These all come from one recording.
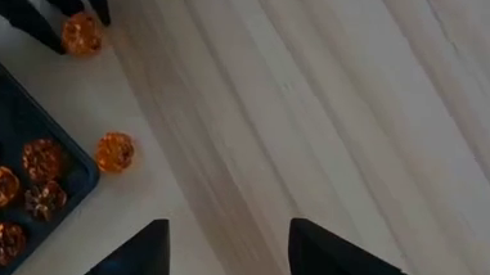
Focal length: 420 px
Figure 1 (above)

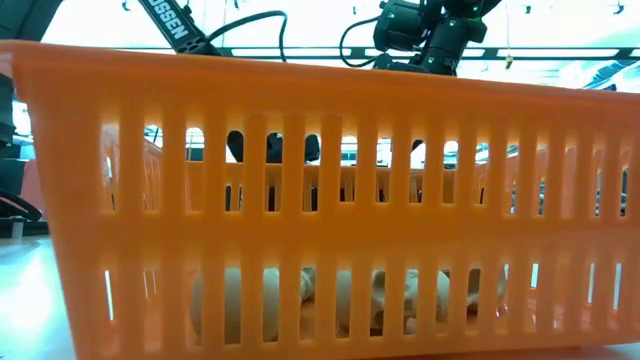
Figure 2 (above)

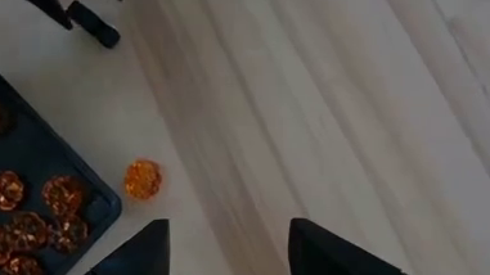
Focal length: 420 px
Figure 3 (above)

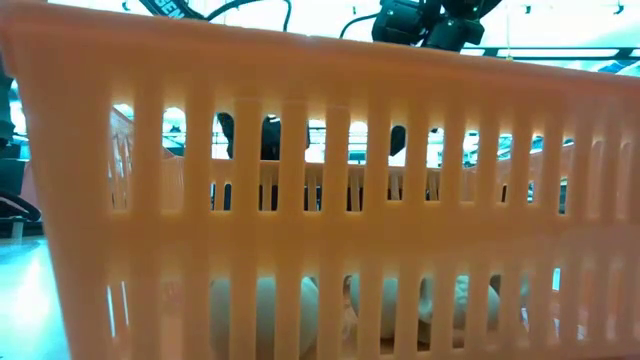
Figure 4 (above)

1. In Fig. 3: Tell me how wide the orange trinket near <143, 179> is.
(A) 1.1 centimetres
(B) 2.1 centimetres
(B) 2.1 centimetres
